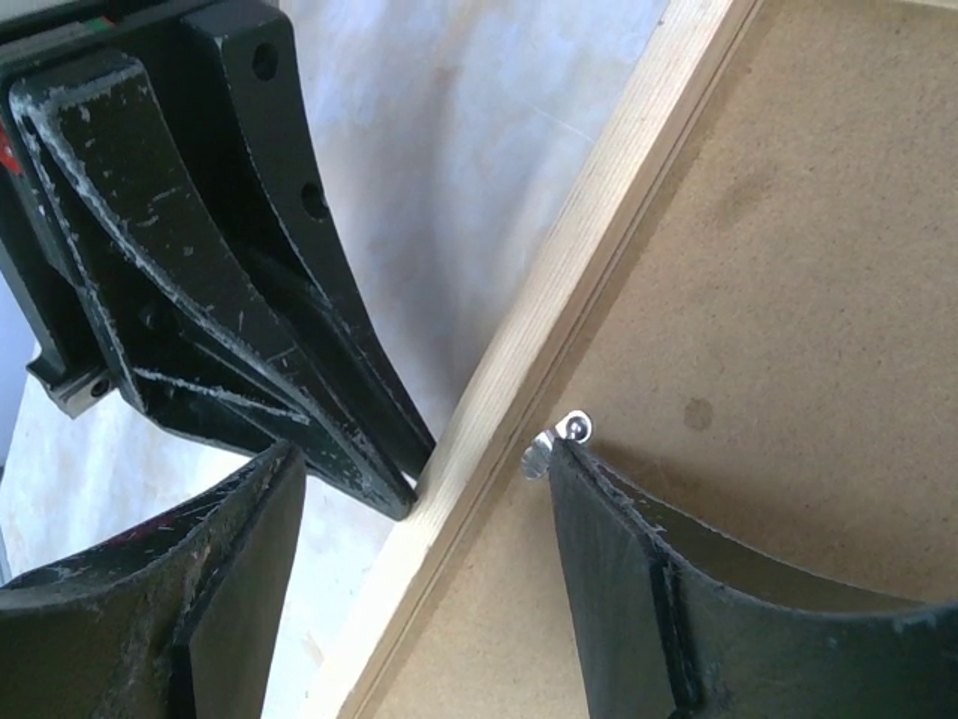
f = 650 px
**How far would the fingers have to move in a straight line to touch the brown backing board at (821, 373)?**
3.2 inches, roughly.

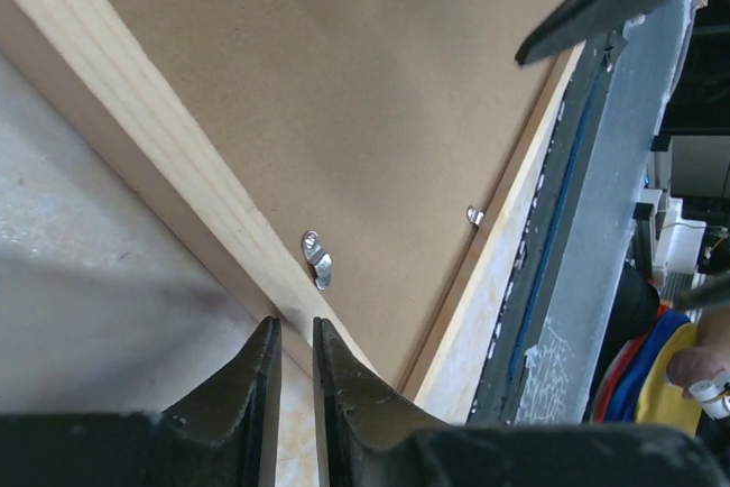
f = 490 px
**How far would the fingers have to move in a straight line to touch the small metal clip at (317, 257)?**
1.3 inches, roughly.

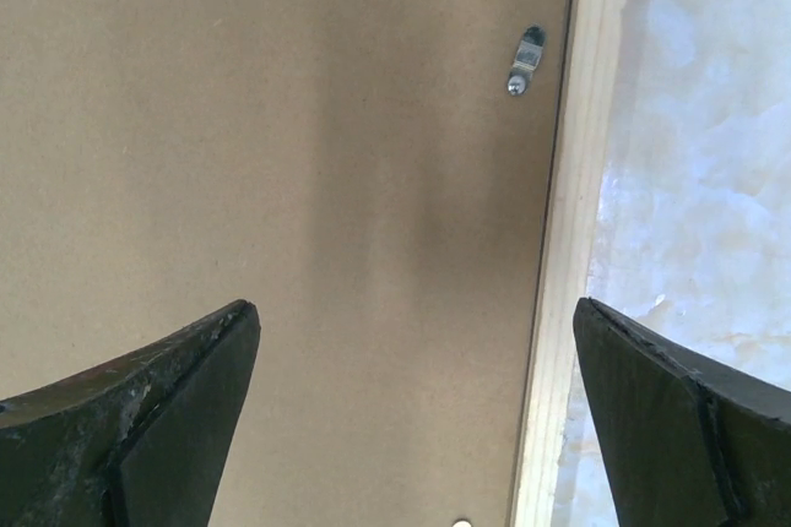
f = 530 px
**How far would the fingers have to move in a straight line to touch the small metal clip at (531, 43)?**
4.2 inches, roughly.

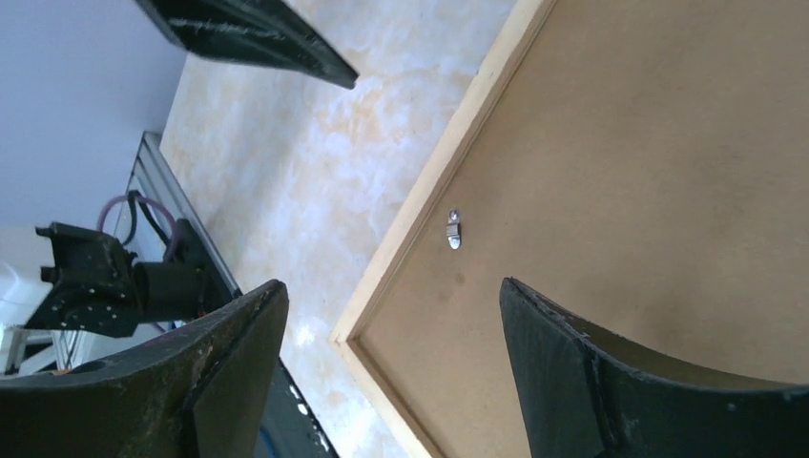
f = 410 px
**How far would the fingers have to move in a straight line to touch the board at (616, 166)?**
4.7 inches, roughly.

